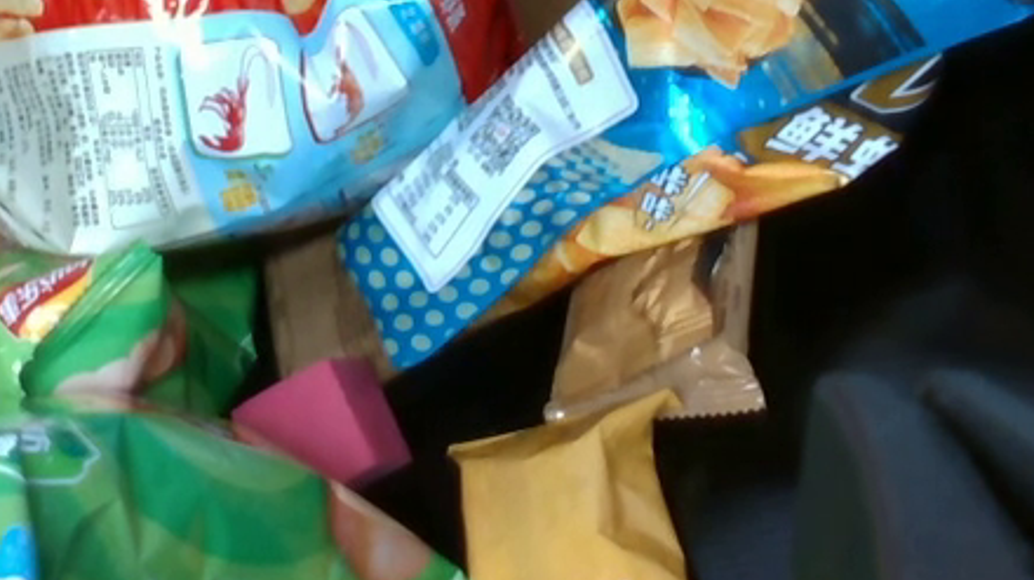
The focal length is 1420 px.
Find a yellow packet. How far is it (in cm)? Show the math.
Position in the image: (572, 545)
Endpoints: (467, 543), (665, 512)
Apparent size = √((665 - 467)² + (543 - 512)²) = 200 px
True size ≈ 5.4 cm
Distance = focal length × true size / apparent size = 1420 × 5.4 / 200 = 38.3 cm
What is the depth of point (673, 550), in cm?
36.2
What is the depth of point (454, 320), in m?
0.385
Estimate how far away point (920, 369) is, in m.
0.357
